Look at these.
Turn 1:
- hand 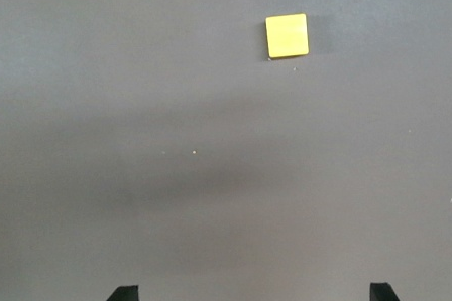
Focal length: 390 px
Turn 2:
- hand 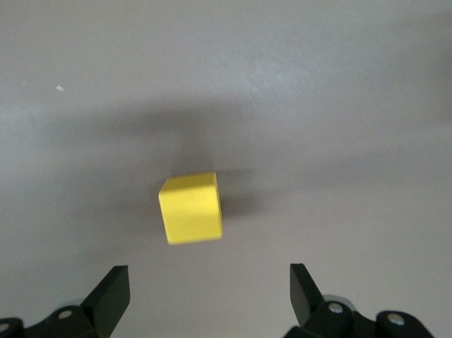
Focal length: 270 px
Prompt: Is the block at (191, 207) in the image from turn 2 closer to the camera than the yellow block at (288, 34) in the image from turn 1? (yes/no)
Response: yes

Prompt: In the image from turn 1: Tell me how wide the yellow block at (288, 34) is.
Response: approximately 0.052 m

